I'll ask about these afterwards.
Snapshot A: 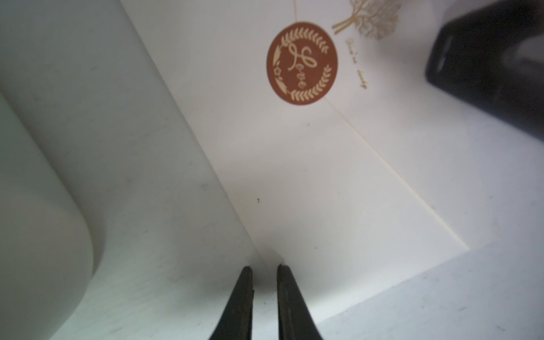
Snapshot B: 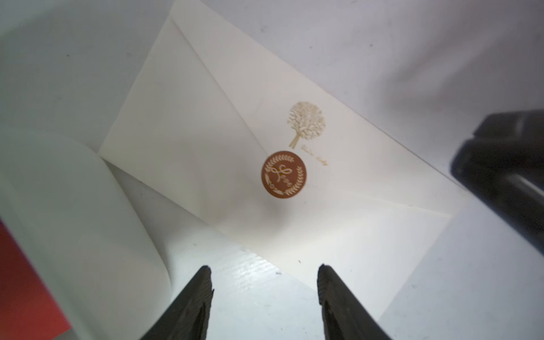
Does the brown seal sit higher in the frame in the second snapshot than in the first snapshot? no
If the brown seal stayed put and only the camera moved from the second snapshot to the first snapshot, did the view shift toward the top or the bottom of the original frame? the bottom
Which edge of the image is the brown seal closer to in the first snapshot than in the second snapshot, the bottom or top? top
